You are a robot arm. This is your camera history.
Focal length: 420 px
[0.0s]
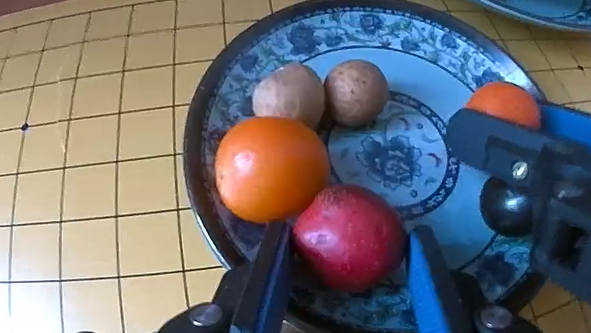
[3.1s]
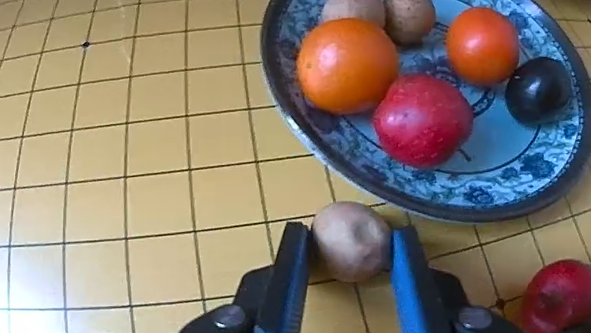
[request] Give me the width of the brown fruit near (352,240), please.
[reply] I'd say 21 mm.
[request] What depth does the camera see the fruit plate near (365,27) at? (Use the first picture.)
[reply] It's 190 mm away.
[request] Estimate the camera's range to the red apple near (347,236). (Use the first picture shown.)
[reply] The depth is 109 mm.
